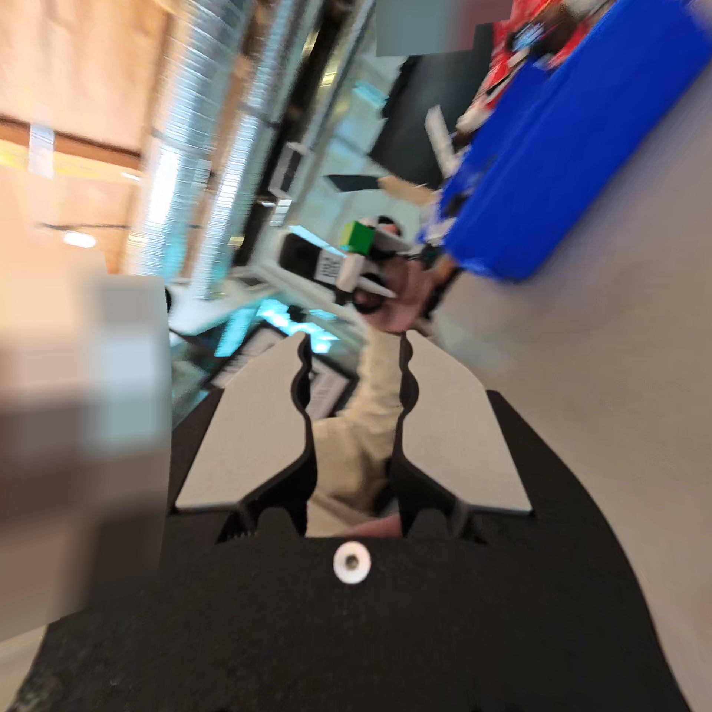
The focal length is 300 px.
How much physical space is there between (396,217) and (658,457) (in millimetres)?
5316

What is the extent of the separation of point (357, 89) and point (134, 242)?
3857mm

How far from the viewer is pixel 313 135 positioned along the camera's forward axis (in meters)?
4.04

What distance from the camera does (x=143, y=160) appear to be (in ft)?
9.24

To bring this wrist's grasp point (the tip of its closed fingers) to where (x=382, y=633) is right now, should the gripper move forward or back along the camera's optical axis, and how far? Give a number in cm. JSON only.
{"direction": "back", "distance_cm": 10.2}

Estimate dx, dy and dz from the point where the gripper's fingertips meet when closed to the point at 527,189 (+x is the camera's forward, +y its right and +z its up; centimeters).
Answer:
(18.6, 19.0, 17.4)

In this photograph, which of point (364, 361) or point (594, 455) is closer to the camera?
point (594, 455)

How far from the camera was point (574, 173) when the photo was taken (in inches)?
12.76

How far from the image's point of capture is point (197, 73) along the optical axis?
7.119ft

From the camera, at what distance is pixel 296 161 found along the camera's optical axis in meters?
4.08

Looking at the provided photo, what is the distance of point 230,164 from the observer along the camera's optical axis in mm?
3040

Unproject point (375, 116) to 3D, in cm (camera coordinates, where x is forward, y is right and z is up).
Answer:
(445.4, 29.0, 356.9)

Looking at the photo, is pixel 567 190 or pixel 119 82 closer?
pixel 567 190

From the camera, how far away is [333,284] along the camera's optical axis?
0.40 m

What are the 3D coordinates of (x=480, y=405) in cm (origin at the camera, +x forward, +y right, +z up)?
(8.7, 3.6, -1.4)

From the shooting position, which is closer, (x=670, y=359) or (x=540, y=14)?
(x=670, y=359)

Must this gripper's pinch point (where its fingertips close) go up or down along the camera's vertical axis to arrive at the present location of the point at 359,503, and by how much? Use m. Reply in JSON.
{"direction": "down", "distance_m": 0.261}

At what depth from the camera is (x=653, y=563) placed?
0.386 feet

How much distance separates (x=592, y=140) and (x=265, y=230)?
514.2cm

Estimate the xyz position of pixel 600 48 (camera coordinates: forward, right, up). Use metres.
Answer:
(0.284, 0.232, 0.293)

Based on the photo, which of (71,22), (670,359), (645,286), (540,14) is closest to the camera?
(670,359)

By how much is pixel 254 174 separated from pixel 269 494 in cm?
396.0

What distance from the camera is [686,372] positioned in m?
0.15

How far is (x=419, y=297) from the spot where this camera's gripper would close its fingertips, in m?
0.23

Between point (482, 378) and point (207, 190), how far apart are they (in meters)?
4.15

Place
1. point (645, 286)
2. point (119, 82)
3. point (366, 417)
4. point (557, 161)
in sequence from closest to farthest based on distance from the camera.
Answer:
point (645, 286), point (557, 161), point (366, 417), point (119, 82)

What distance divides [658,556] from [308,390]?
0.15 meters
